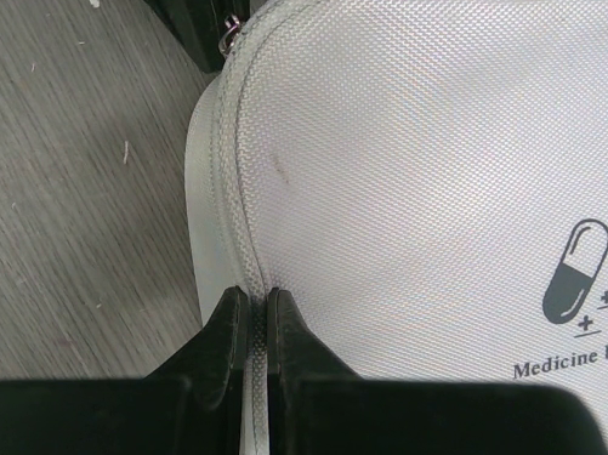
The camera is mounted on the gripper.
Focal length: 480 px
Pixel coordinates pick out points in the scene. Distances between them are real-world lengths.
[request] Measure how far point (316, 345) and point (28, 3) are from each other.
[reply] about 18.1 cm
[request] Depth estimate for point (475, 238), please.
[reply] about 16.9 cm
[request] What is the depth separation between point (549, 390) and point (352, 238), the farther of the two?
[reply] about 11.7 cm
[request] Of the two, point (316, 345) and point (28, 3), which is closest to the camera?
[reply] point (316, 345)
[request] Which is closest to the camera between point (284, 75) and point (352, 252)?
[reply] point (284, 75)
[request] Point (352, 238) from point (475, 238), distance?
[reply] about 4.7 cm
